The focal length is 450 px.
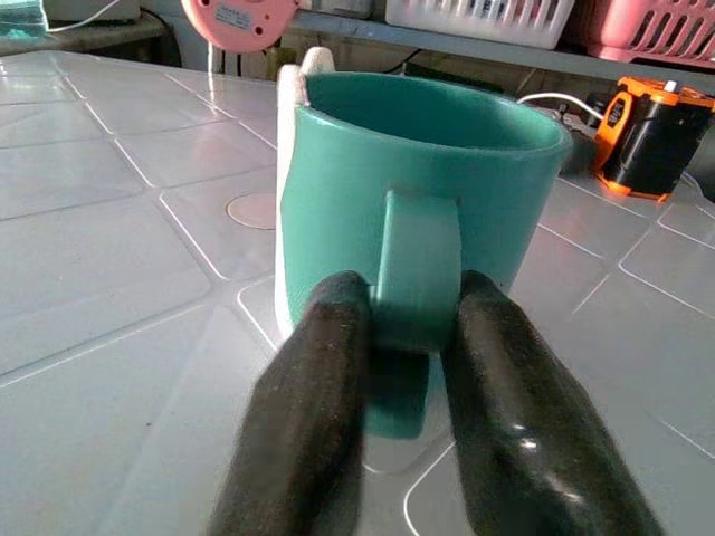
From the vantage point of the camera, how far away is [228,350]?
16.7 centimetres

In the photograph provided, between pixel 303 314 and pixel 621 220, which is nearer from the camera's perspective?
pixel 303 314

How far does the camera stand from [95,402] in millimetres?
141

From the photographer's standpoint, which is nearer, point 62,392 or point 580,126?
point 62,392

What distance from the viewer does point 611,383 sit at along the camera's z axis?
182 mm

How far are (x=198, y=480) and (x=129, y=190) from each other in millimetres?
198

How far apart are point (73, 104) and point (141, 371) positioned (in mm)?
352

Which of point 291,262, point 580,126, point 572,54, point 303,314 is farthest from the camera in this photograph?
point 572,54

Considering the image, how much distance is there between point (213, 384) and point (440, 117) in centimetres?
13.2

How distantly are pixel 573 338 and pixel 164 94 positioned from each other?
1.470 feet

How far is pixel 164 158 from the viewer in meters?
0.318

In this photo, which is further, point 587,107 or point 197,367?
point 587,107

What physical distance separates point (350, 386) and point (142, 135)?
1.154ft

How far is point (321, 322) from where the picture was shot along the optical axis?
7.3cm

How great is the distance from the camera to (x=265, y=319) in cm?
18.4

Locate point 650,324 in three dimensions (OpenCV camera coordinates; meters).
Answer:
(0.149, 0.032, 0.225)

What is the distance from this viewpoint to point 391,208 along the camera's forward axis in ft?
0.307

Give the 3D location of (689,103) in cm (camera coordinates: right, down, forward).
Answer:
(26.2, -12.2, 34.9)

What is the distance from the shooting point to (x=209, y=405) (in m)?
0.145

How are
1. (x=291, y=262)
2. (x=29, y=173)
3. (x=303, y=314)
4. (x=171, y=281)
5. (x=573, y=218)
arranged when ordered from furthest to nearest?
(x=573, y=218)
(x=29, y=173)
(x=171, y=281)
(x=291, y=262)
(x=303, y=314)

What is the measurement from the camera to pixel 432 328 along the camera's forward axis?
0.261 ft

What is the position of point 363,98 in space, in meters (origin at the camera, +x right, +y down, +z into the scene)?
(0.004, -0.062, 0.172)

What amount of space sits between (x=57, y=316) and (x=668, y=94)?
0.428 metres
